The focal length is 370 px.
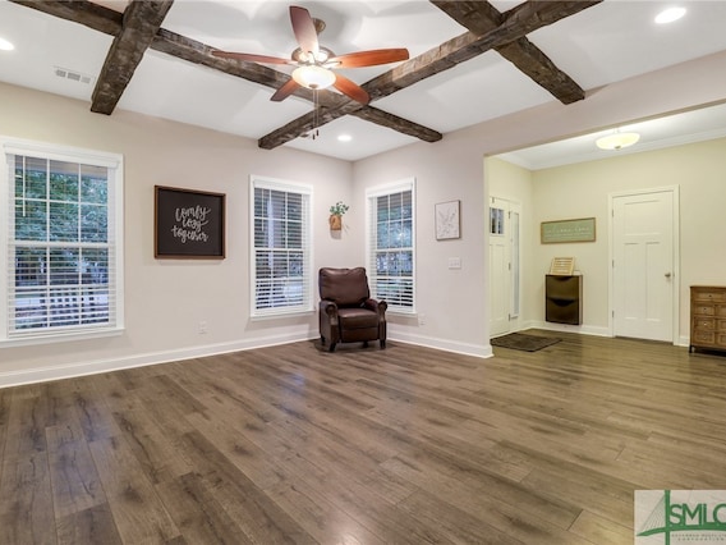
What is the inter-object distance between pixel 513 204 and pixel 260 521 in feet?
19.1

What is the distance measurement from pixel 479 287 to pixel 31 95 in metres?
5.05

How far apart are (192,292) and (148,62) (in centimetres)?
245

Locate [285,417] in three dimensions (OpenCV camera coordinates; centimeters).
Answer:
(-57, 106, 266)

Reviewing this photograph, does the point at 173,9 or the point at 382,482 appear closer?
the point at 382,482

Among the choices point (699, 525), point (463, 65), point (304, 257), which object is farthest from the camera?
point (304, 257)

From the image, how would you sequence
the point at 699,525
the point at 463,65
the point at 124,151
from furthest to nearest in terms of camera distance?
the point at 124,151
the point at 463,65
the point at 699,525

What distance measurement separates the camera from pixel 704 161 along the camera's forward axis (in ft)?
15.9

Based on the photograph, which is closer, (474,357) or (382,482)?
(382,482)

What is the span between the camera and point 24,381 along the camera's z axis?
3.40 metres

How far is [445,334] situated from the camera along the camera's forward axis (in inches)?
190

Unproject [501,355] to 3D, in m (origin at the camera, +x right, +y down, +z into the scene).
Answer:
(1.70, 1.02, 4.52)

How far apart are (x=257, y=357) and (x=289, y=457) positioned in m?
2.45

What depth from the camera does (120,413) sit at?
8.90ft

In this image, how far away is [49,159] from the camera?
11.6 ft

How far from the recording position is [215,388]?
329 centimetres

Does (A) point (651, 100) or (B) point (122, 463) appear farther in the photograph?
(A) point (651, 100)

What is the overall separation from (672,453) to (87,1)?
443cm

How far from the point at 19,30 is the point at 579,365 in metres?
5.75

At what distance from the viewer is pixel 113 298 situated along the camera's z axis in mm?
3878

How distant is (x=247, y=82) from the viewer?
3.34 meters

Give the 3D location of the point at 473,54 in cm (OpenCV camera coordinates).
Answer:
(80, -159, 268)

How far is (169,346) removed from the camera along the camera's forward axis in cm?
422
